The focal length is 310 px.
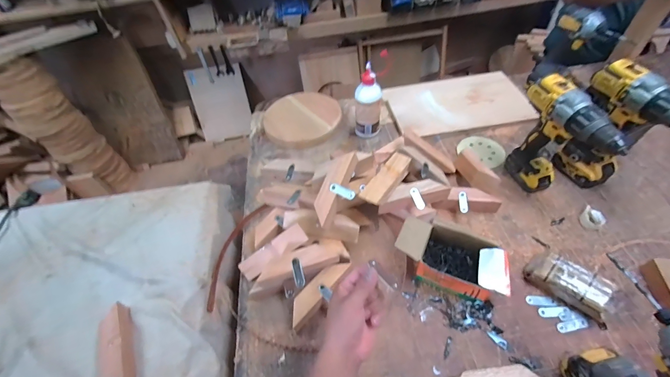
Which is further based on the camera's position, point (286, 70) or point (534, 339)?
point (286, 70)

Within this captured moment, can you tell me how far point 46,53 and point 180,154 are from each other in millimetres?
816

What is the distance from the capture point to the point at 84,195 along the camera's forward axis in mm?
1676

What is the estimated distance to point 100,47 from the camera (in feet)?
5.196

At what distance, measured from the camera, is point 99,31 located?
1.478 m

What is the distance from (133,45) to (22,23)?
1.422 ft

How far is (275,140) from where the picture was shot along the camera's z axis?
2.954 feet

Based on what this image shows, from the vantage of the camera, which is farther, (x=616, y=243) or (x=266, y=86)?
(x=266, y=86)

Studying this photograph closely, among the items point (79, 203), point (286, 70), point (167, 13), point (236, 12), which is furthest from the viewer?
point (286, 70)

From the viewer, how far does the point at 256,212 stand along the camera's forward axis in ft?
2.474

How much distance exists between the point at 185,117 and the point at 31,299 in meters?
1.622

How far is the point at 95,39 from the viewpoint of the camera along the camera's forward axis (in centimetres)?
154.8

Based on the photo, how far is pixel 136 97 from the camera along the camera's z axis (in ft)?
5.973

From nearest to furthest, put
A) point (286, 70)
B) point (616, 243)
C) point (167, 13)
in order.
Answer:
1. point (616, 243)
2. point (167, 13)
3. point (286, 70)

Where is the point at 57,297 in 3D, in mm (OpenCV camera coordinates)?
(-563, 221, 622)

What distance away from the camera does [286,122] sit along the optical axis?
0.925 metres

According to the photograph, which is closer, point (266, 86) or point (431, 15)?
point (431, 15)

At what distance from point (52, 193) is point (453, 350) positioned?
213.7 centimetres

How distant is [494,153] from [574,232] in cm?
25.9

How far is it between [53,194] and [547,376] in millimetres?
2268

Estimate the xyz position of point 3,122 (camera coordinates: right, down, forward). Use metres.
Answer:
(-1.675, -0.334, 1.551)

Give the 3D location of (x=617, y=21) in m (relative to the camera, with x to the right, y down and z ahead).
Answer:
(0.981, -0.577, 1.064)

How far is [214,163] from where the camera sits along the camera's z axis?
208.2cm
